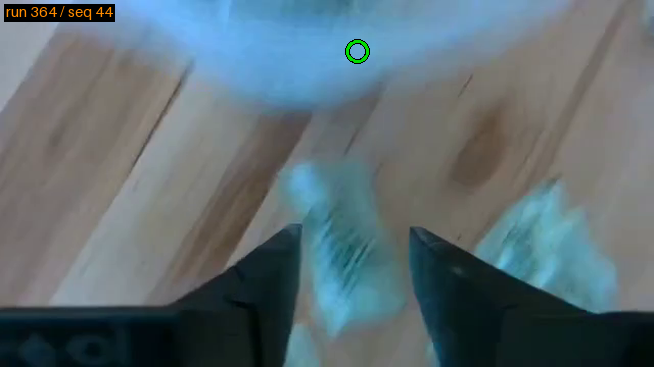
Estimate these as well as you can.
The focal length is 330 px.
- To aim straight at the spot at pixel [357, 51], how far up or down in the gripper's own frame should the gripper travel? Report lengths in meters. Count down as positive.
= -0.061
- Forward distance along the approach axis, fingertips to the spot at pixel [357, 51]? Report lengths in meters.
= 0.038
